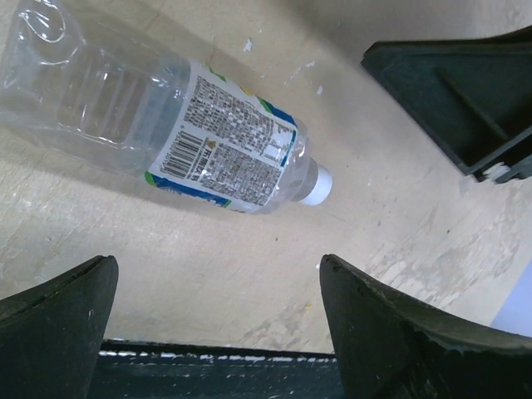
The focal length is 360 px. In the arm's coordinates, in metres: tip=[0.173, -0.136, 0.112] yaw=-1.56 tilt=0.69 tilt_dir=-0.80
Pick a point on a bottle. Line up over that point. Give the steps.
Bottle: at (221, 137)
Going straight down, the gripper lands at: (141, 187)
Offset right in the image ≈ 0.021 m
Offset up in the image ≈ 0.043 m
Image right, in the arm's axes = (cos(yaw), sin(yaw)) = (cos(-1.56), sin(-1.56)) = (0.011, -1.000)
Image up, in the arm's axes = (-sin(yaw), cos(yaw)) = (1.000, 0.011)
Move = offset right × image right + offset up × image up = 0.021 × (0.011, -1.000) + 0.043 × (1.000, 0.011) = (0.043, -0.021) m
Goal = tip + move = (0.173, -0.136) + (0.043, -0.021) = (0.216, -0.157) m
Length of the move = √(0.043² + (-0.021)²) = 0.048 m
Lined up before the move (within 0.02 m)? 0.048 ≥ 0.02, so no
